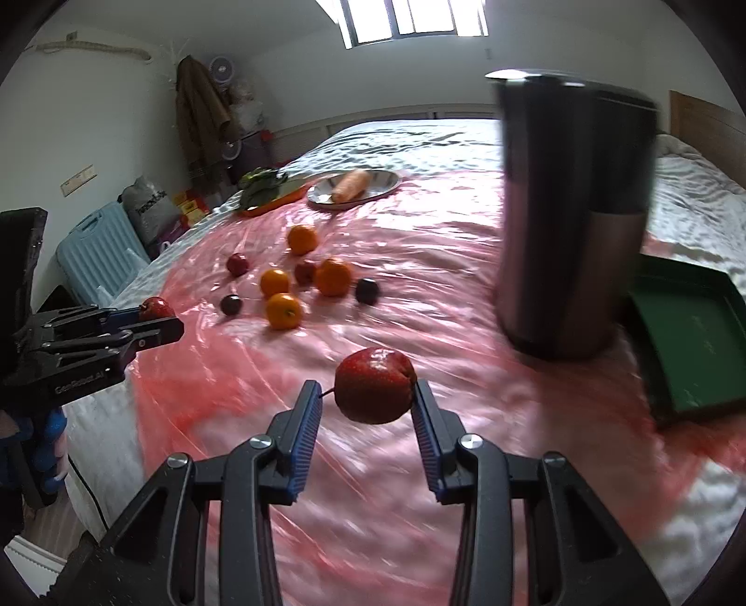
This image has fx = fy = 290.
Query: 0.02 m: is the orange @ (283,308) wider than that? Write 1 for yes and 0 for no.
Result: 1
